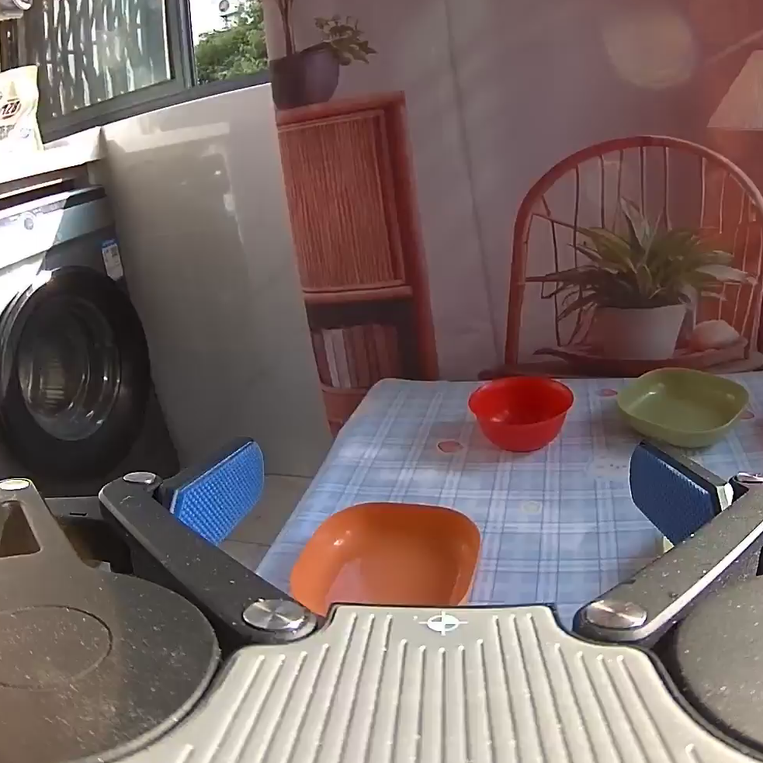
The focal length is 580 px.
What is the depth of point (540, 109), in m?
0.702
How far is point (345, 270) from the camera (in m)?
0.822
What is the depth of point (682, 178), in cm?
69.9
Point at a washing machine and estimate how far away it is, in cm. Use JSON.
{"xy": [29, 324], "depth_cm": 90.7}
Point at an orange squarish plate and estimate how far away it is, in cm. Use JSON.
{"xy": [375, 553], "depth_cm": 44.6}
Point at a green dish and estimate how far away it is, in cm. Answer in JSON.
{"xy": [689, 409], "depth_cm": 59.9}
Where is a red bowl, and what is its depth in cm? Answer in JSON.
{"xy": [508, 405], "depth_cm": 63.4}
